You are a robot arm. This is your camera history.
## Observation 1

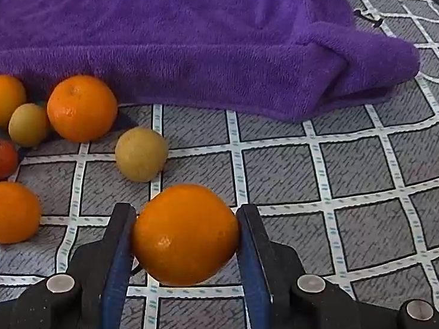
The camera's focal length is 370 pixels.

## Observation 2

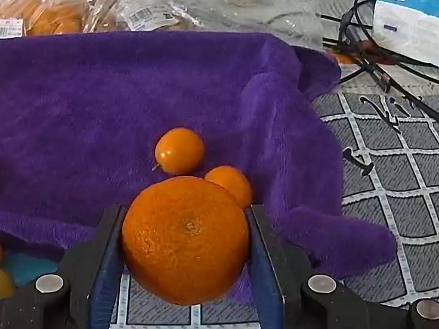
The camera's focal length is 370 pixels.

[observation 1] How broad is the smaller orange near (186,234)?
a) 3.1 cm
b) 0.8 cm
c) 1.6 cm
a) 3.1 cm
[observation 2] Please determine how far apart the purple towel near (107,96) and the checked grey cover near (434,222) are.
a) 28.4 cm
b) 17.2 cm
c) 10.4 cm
a) 28.4 cm
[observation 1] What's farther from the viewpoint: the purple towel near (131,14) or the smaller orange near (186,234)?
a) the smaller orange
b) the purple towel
b) the purple towel
